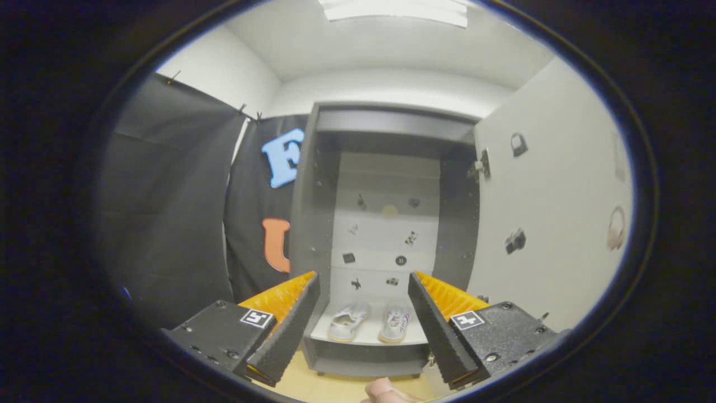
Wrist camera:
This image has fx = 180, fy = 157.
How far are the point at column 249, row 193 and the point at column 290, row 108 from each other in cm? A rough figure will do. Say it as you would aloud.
One hundred twelve centimetres
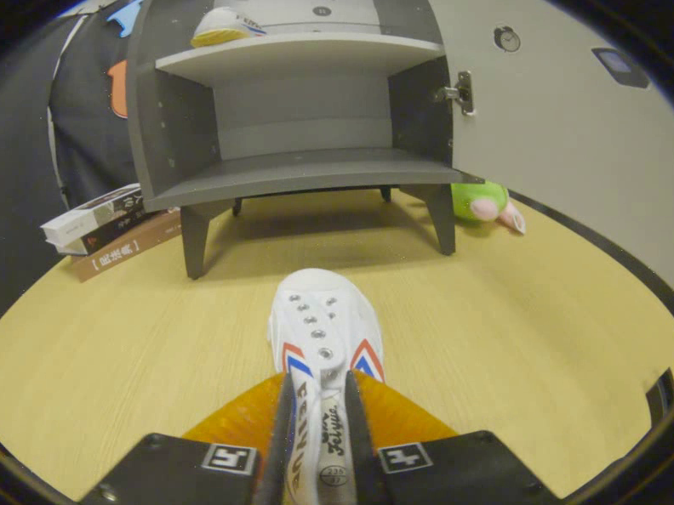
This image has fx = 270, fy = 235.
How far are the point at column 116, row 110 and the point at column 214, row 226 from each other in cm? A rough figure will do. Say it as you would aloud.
Sixty-four centimetres
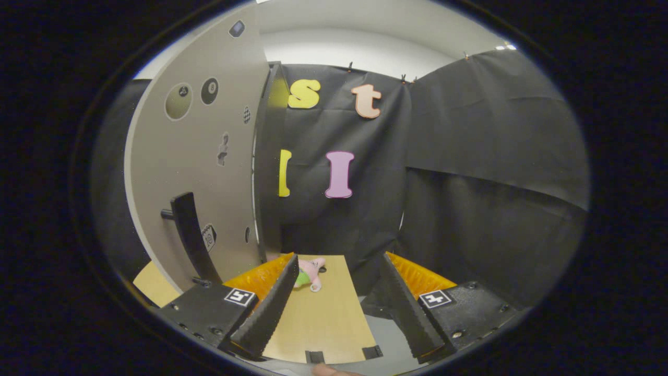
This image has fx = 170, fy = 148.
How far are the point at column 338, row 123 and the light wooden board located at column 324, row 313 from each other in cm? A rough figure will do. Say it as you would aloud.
One hundred four centimetres
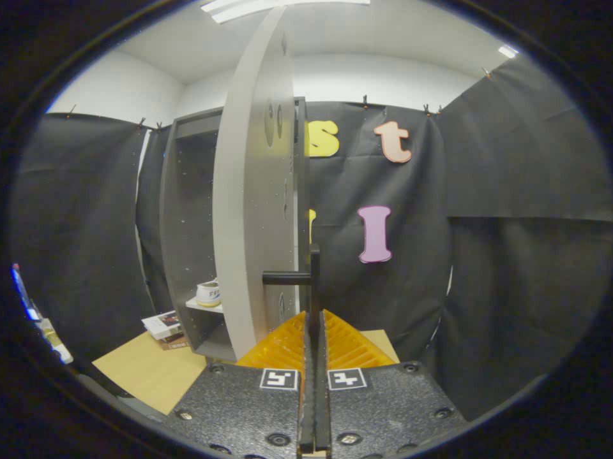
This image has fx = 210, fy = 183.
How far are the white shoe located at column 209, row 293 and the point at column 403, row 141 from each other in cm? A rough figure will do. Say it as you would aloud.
One hundred eleven centimetres
